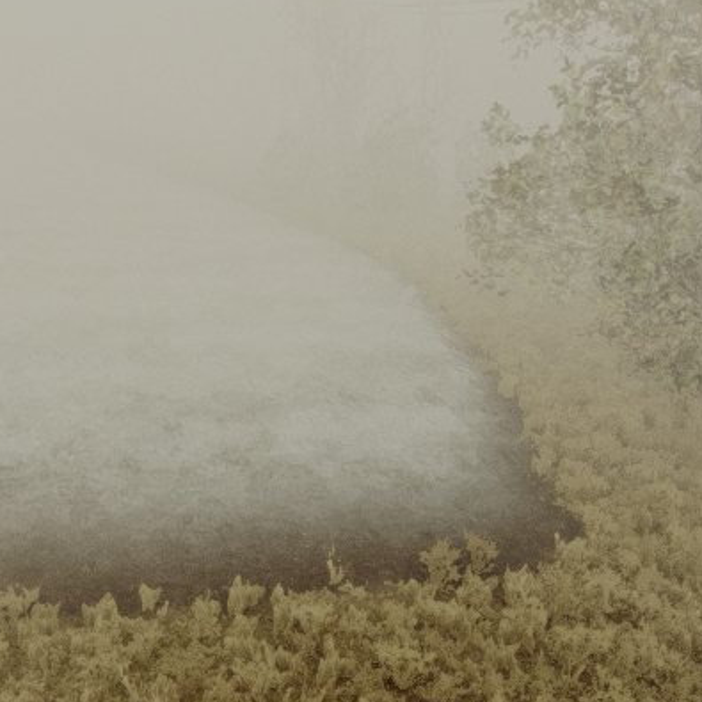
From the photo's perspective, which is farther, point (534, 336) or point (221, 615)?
point (534, 336)

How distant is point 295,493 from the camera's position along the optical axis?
959 cm

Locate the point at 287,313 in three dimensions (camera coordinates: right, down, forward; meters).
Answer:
(-2.00, -1.15, 18.20)

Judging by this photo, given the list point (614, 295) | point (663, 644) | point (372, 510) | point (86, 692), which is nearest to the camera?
point (86, 692)

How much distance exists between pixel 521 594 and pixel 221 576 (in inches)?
159

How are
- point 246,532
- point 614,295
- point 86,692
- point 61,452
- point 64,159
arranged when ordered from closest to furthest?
point 86,692
point 246,532
point 61,452
point 614,295
point 64,159

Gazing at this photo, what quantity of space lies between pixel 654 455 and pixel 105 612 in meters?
9.97

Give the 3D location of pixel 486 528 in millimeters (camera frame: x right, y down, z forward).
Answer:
(2221, 2922, 9115)

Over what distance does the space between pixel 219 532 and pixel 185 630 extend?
180cm

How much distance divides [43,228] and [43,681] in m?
23.1

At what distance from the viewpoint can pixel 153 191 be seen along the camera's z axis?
112 feet

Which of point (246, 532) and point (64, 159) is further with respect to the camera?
point (64, 159)

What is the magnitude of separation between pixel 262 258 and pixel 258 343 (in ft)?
29.3

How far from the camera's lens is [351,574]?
793 centimetres

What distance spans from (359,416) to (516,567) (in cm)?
493

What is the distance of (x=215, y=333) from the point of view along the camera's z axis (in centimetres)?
1615

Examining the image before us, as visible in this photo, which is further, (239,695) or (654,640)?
(654,640)

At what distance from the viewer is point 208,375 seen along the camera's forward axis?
13.6 m

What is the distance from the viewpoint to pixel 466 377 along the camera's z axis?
14445mm

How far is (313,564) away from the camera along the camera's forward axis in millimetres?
8067

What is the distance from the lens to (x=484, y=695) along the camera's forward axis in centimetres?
639

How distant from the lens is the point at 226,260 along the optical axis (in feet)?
76.3

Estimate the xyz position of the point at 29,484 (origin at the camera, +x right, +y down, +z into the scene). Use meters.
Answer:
(-5.15, 2.16, 9.21)
